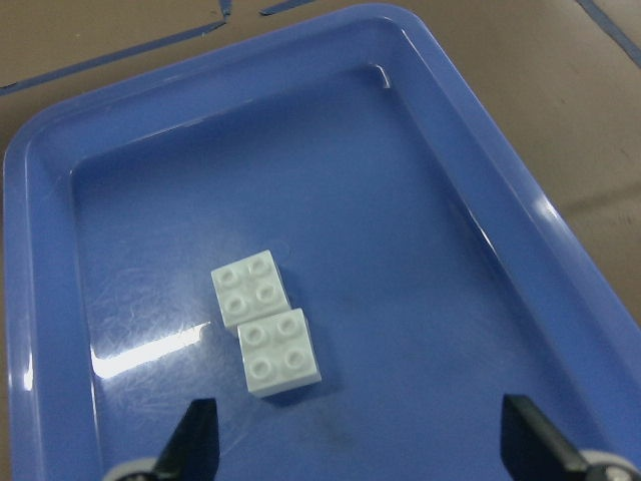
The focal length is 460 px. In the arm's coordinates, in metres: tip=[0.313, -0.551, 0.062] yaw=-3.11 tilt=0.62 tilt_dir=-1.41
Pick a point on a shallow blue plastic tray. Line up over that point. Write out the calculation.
Shallow blue plastic tray: at (328, 142)
Spot straight below the gripper: (362, 434)
Error right in the picture ≈ -0.013 m
Error up in the picture ≈ 0.168 m
Picture right, in the arm's axes = (cos(yaw), sin(yaw)) = (cos(-3.11), sin(-3.11)) = (-1.000, -0.032)
Picture up, in the arm's axes = (-sin(yaw), cos(yaw)) = (0.032, -1.000)
Move = error right × picture right + error up × picture up = -0.013 × (-1.000, -0.032) + 0.168 × (0.032, -1.000) = (0.018, -0.168) m
Target = tip + move = (0.313, -0.551) + (0.018, -0.168) = (0.331, -0.719) m
Distance to move = √(0.018² + (-0.168)²) = 0.169 m
Lined up before the move (within 0.02 m)? 0.169 ≥ 0.02, so no
